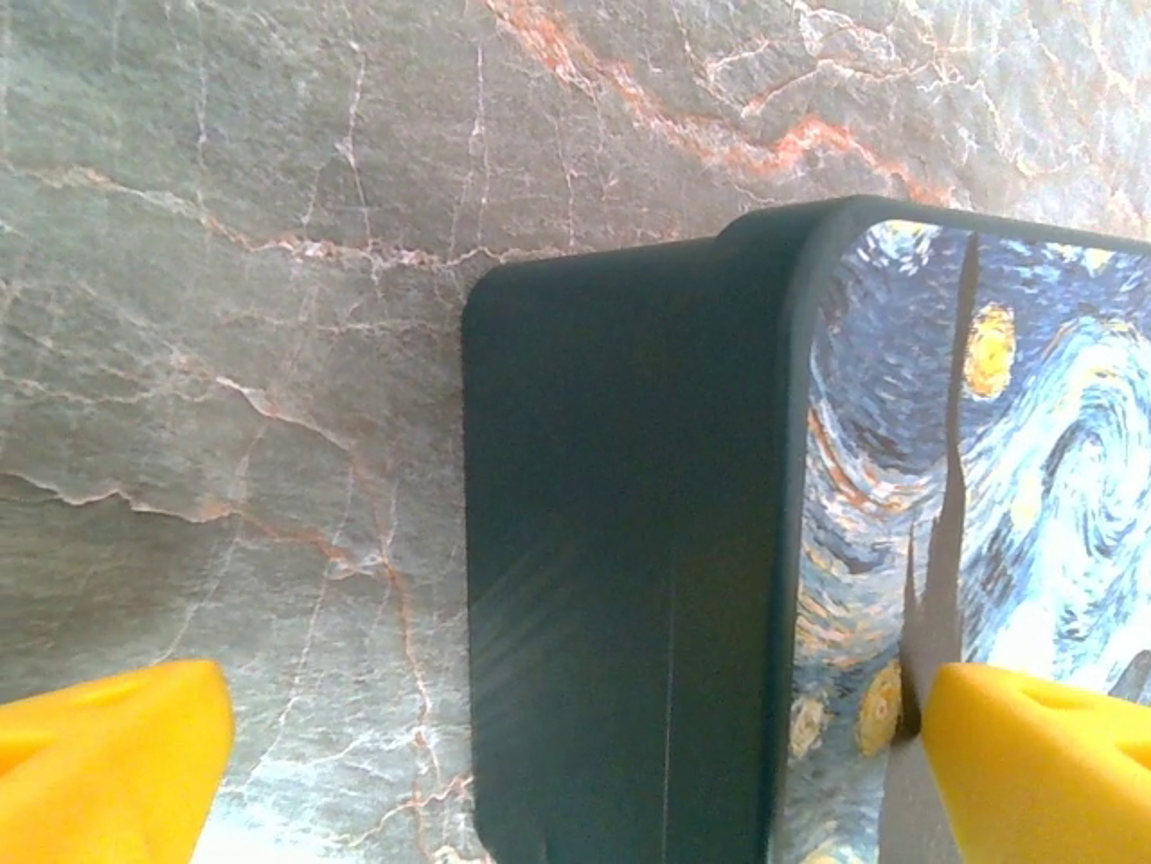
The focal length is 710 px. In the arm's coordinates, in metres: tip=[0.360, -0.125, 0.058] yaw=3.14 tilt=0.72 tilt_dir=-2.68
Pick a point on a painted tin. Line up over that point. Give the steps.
Painted tin: at (630, 540)
Spot straight below the gripper: (419, 592)
Gap right in the image ~ 0.007 m
Gap up in the image ~ 0.021 m
Image right, in the arm's axes = (cos(yaw), sin(yaw)) = (cos(3.14), sin(3.14)) = (-1.000, 0.002)
Image up, in the arm's axes = (-sin(yaw), cos(yaw)) = (-0.002, -1.000)
Move = gap right * image right + gap up * image up = 0.007 * (-1.000, 0.002) + 0.021 * (-0.002, -1.000) = (-0.007, -0.021) m
Goal = tip + move = (0.360, -0.125) + (-0.007, -0.021) = (0.353, -0.146) m
Length of the move = sqrt((-0.007)**2 + (-0.021)**2) = 0.022 m
Already lined up (within 0.02 m)? 0.022 >= 0.02, so no
